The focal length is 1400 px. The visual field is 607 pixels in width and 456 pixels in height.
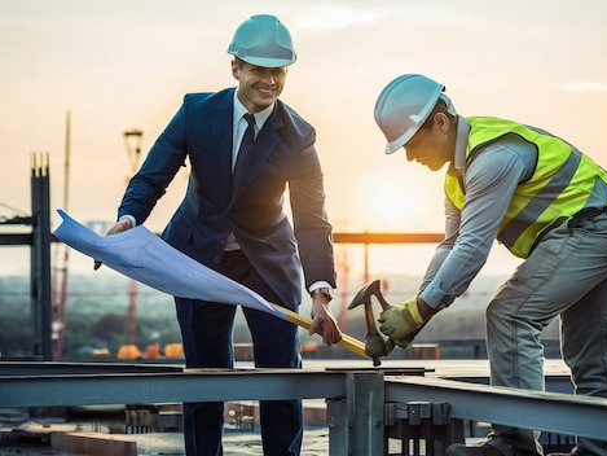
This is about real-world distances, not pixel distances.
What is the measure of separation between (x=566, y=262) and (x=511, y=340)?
13.5 inches

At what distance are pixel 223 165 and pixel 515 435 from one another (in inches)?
65.2

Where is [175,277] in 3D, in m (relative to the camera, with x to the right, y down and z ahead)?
(-0.51, 0.20, 5.62)

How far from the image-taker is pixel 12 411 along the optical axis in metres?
14.1

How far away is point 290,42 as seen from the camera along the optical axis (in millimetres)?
5607

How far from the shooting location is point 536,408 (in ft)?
15.4

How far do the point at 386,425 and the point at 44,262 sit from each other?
6.56 m

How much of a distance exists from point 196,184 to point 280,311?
660mm

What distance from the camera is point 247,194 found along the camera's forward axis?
5.77 meters

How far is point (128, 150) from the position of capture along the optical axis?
2650 cm

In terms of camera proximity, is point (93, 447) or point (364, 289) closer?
point (364, 289)

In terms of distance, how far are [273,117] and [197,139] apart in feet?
1.10

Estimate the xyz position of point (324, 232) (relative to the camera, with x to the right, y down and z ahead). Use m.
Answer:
(0.09, 0.02, 5.98)

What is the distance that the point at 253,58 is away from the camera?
18.1 feet

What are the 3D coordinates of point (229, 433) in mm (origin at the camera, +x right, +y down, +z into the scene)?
(-509, 1417, 9664)

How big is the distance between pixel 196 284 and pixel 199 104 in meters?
0.79

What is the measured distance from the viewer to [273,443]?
5979 mm

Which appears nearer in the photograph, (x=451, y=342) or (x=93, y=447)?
(x=93, y=447)

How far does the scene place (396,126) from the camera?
513 centimetres

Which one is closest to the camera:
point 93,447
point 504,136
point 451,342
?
point 504,136

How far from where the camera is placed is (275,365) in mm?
6045

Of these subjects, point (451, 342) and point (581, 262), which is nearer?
point (581, 262)

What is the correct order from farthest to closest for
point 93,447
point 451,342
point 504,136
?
point 451,342, point 93,447, point 504,136
